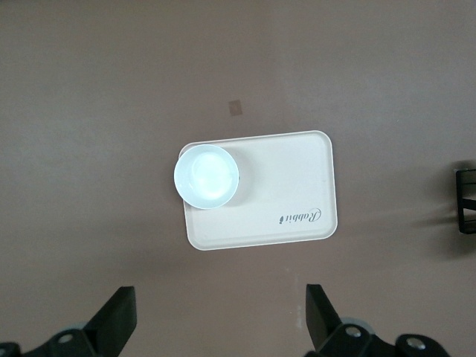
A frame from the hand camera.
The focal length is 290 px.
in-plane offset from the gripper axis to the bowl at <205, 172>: 58 mm left, 44 mm up.
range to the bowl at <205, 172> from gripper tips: 415 mm.
